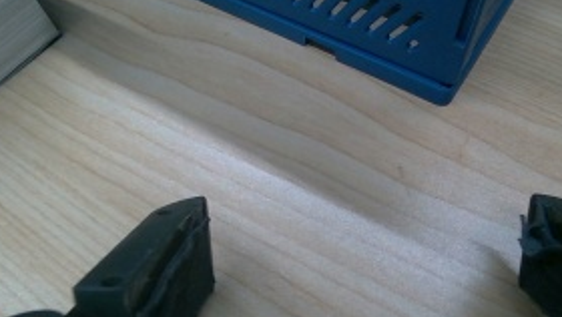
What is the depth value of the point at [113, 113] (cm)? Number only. 13.6
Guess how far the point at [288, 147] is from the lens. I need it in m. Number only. 0.123
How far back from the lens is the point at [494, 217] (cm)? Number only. 10.5
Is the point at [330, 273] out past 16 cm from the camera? no
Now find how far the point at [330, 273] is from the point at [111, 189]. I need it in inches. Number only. 2.5
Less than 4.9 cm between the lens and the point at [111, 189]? no
